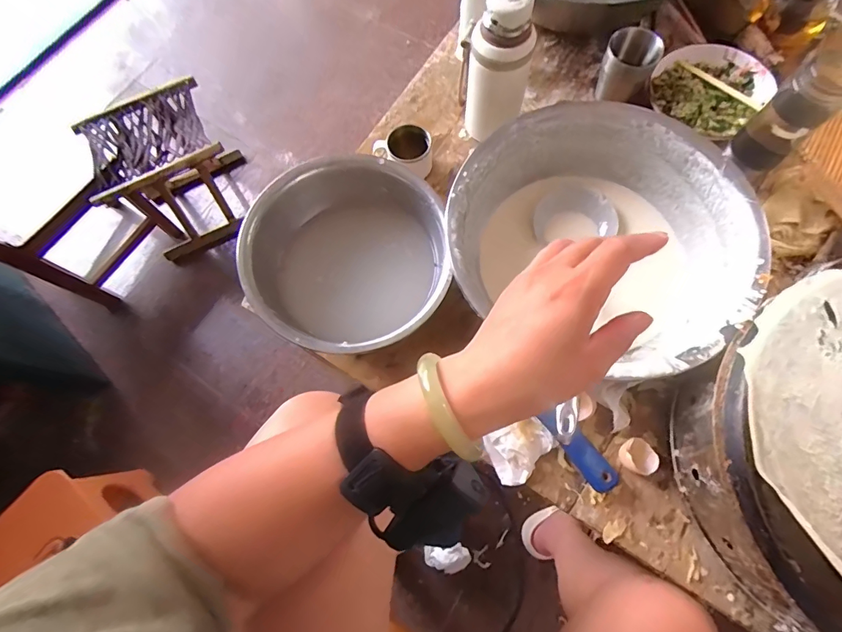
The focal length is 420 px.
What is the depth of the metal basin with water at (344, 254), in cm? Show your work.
Opposite edges: (236, 254), (450, 254)
Real span ≈ 28.2 cm
Span in pixels = 450 - 236 = 214 px
Distance from the camera = focal length * real span / span in pixels = 420 * 28.2 / 214 = 55.3 cm
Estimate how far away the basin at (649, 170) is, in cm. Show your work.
Opposite edges: (448, 237), (770, 237)
Real span ≈ 42.3 cm
Span in pixels = 770 - 448 = 322 px
Distance from the camera = focal length * real span / span in pixels = 420 * 42.3 / 322 = 55.2 cm
